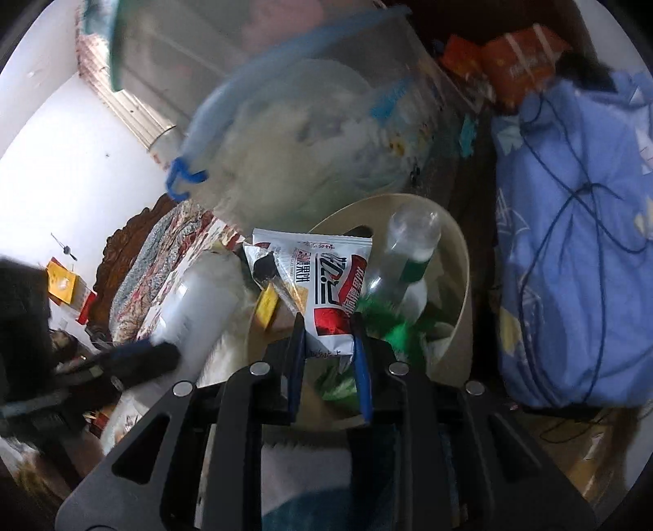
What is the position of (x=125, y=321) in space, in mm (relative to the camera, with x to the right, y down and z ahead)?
(-1279, 381, 1190)

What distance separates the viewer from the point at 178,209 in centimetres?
188.7

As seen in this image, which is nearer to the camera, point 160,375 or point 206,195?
point 160,375

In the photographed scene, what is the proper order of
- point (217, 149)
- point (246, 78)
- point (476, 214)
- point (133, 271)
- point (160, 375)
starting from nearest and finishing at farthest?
point (160, 375) < point (246, 78) < point (217, 149) < point (476, 214) < point (133, 271)

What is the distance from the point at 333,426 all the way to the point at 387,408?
0.309 feet

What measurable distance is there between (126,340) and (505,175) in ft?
6.05

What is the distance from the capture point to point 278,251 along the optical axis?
5.18 inches

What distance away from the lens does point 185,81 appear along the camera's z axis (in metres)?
0.26

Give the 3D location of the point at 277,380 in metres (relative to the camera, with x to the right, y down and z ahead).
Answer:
(-0.016, 0.039, 0.075)

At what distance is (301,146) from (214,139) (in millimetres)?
96

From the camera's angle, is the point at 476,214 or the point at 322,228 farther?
the point at 476,214

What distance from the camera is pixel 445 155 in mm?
442

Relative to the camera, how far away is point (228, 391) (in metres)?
0.06

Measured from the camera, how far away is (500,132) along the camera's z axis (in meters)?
0.37

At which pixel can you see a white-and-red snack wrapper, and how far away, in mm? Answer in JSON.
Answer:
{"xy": [327, 286], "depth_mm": 124}

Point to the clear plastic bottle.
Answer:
[402, 253]

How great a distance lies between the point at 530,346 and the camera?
20.1 centimetres

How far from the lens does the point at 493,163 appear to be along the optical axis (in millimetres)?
432

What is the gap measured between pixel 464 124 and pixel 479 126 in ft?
0.17
